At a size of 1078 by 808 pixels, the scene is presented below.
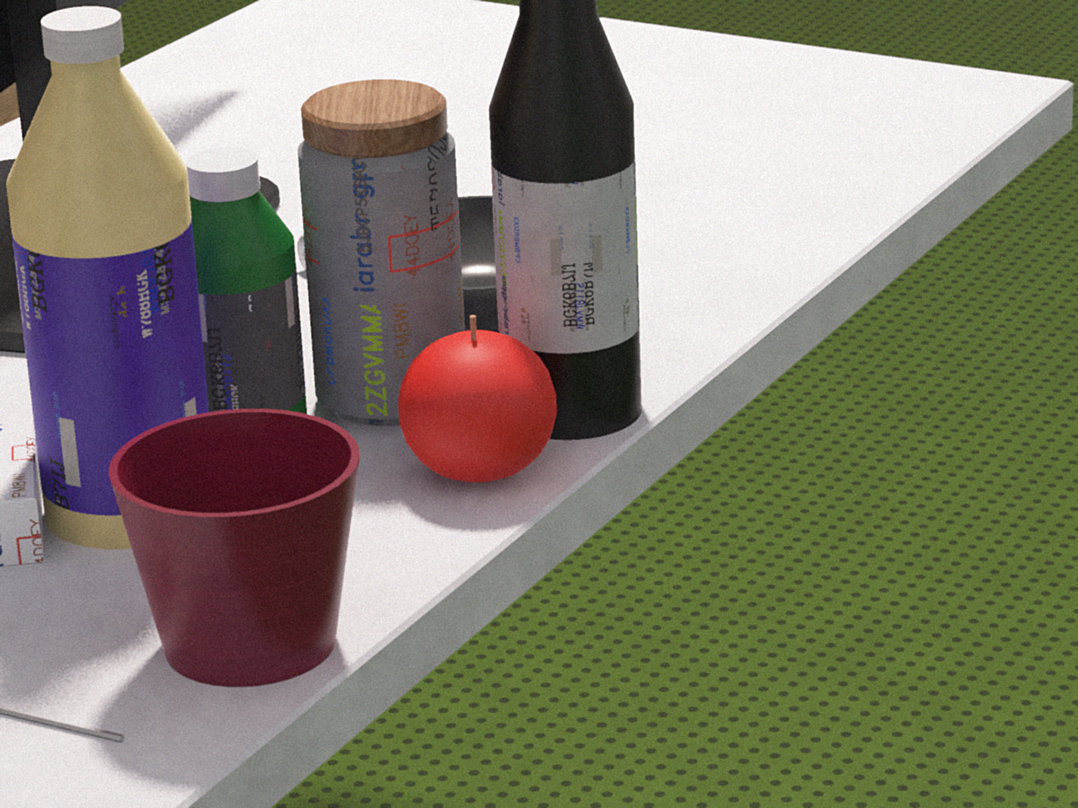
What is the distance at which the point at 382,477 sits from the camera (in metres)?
1.293

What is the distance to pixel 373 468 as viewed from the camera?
1301 millimetres

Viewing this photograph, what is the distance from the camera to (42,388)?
4.021 ft

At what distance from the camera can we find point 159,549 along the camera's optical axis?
1.112 meters

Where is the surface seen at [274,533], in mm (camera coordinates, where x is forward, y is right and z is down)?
(1102, -93, 46)

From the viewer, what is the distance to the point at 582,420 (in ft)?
4.316

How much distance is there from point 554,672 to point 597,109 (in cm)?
119.3

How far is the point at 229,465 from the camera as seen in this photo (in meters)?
1.178

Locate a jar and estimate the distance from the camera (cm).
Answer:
(377, 239), 129.7 cm

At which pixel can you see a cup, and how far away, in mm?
(241, 565), 1106 mm

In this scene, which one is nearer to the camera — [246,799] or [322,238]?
[246,799]

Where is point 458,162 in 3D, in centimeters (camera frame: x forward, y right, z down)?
(163.5, -4.2, -12.6)

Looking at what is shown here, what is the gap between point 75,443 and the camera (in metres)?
1.226

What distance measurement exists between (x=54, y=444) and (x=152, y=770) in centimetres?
19.2

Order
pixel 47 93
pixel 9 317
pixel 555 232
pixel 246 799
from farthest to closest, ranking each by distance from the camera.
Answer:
pixel 9 317
pixel 555 232
pixel 47 93
pixel 246 799

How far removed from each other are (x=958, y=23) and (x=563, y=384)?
2.629m

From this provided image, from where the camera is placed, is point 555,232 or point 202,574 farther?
point 555,232

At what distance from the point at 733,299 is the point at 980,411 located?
140.1cm

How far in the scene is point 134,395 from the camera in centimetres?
121.6
